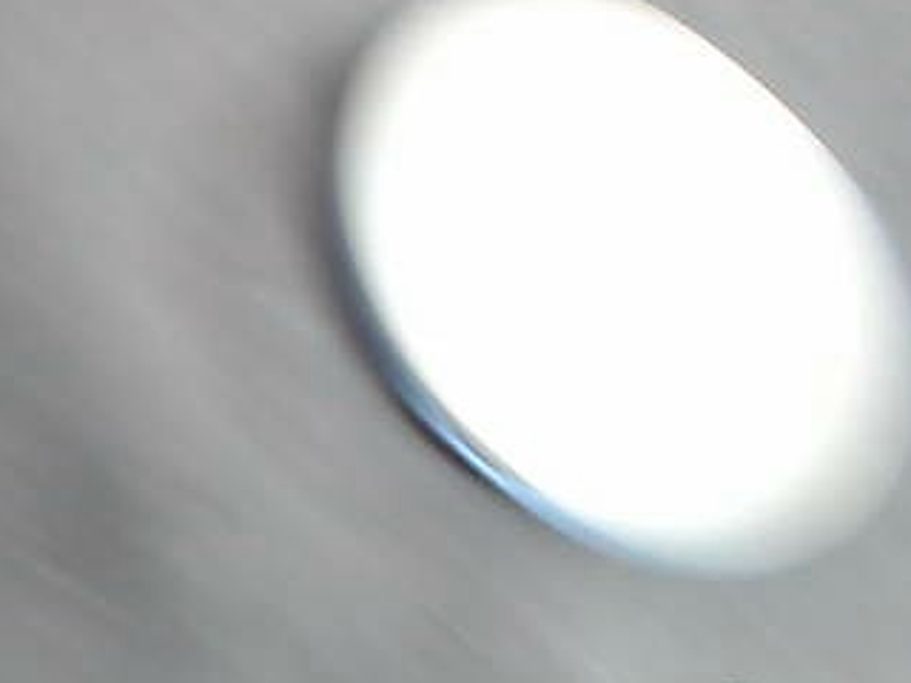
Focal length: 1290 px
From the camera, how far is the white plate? Approximately 46.0cm.
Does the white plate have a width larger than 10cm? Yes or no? Yes.
